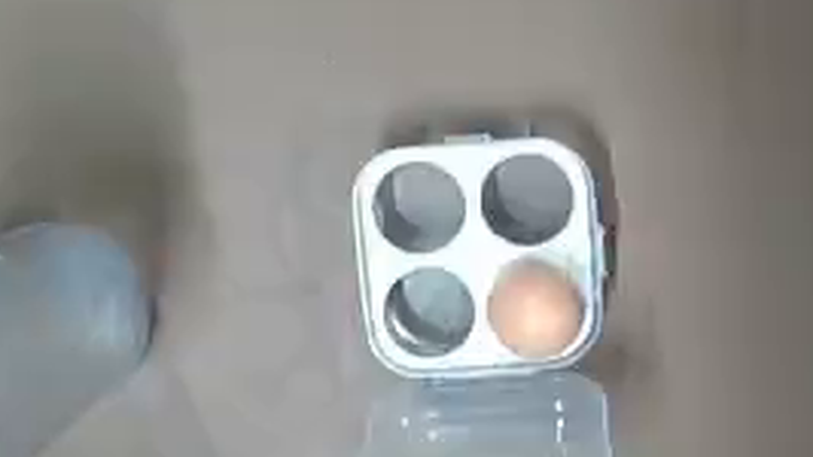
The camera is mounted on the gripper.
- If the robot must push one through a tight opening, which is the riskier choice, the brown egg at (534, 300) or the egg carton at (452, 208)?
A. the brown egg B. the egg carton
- B
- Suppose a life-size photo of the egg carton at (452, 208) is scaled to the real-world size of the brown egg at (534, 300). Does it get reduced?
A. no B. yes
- B
